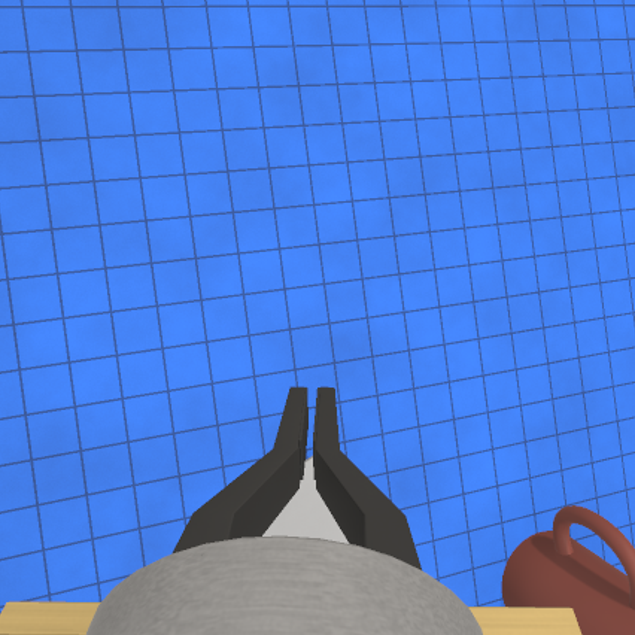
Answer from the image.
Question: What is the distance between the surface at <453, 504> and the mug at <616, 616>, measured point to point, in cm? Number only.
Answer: 10.5

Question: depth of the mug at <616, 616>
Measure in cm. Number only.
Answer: 28.4

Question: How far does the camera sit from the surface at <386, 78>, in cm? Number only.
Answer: 34.0

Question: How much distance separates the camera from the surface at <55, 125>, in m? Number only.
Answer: 0.306

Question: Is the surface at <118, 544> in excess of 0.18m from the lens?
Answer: yes

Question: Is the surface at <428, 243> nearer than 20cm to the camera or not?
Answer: no

